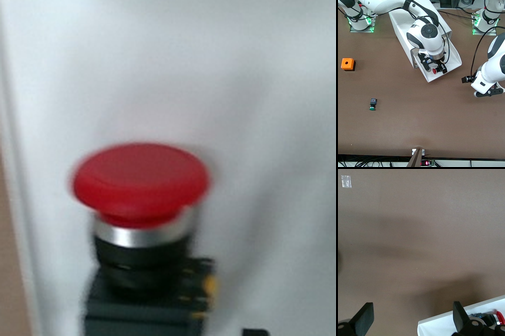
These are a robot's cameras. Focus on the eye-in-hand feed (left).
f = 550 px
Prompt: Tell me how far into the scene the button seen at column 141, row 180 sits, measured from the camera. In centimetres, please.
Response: Somewhere near 16.2 centimetres.

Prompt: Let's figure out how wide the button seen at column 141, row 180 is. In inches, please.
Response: My estimate is 1.6 inches.

